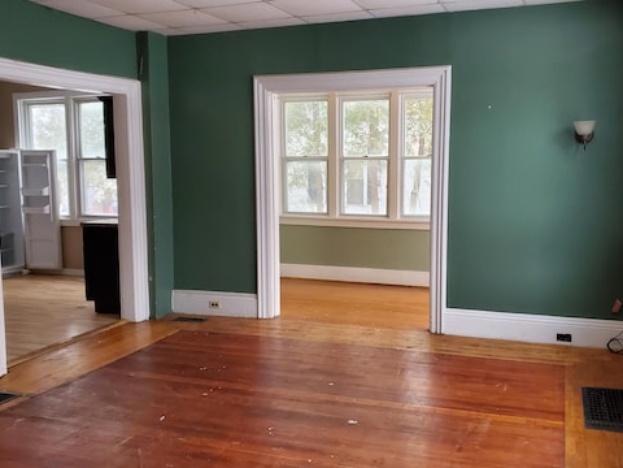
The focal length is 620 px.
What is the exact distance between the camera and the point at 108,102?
220 inches

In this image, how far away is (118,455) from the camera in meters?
3.06

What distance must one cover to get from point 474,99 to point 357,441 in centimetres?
285

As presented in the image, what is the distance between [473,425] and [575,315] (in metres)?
1.82

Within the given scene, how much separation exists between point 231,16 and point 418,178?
3.04m

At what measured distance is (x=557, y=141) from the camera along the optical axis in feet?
15.1

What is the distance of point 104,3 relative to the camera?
4427mm

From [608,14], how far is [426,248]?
3226 mm

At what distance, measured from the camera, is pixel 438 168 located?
4934 mm

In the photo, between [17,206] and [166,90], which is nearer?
[166,90]

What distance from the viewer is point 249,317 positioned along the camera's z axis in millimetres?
5695

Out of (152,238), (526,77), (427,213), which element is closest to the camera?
(526,77)

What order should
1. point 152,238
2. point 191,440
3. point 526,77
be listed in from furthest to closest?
point 152,238 > point 526,77 > point 191,440

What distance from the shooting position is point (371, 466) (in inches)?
115

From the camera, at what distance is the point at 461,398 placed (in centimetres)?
372

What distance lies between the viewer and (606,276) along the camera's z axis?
4.59 metres

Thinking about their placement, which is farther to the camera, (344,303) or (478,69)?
(344,303)

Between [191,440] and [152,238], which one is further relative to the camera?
[152,238]

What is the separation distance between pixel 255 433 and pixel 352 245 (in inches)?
168

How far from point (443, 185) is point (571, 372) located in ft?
5.53

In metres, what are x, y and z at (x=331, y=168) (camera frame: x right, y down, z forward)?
(0.24, -0.78, 7.40)

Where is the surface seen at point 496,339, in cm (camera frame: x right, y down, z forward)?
(146, 84, 489)

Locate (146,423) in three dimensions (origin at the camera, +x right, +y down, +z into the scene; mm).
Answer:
(-903, 1032, 3442)
